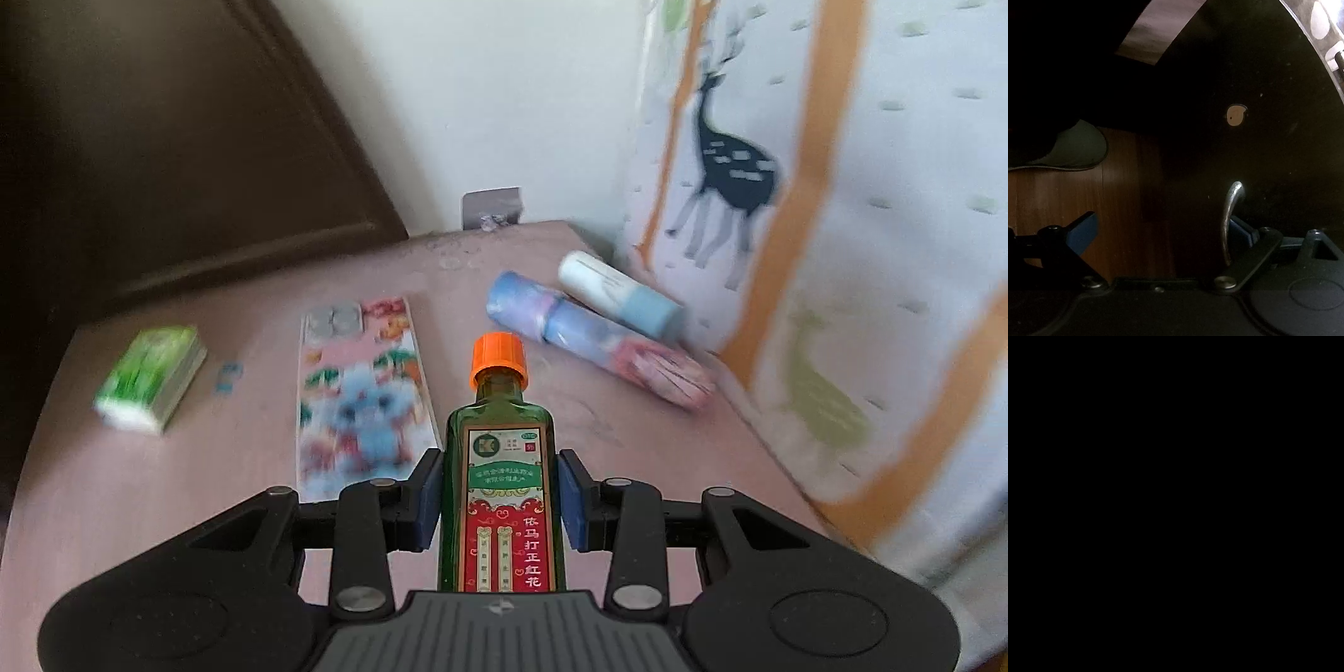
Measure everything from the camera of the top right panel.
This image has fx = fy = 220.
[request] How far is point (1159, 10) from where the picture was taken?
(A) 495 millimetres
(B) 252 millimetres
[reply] (B) 252 millimetres
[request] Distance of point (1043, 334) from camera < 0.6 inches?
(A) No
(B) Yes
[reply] (A) No
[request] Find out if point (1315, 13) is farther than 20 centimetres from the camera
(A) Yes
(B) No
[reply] (A) Yes
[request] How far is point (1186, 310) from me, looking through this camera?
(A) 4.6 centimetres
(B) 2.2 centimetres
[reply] (A) 4.6 centimetres
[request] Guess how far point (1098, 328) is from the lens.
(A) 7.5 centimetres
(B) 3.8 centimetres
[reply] (B) 3.8 centimetres
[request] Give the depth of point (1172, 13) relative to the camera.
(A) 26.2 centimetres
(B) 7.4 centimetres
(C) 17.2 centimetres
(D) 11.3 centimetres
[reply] (A) 26.2 centimetres
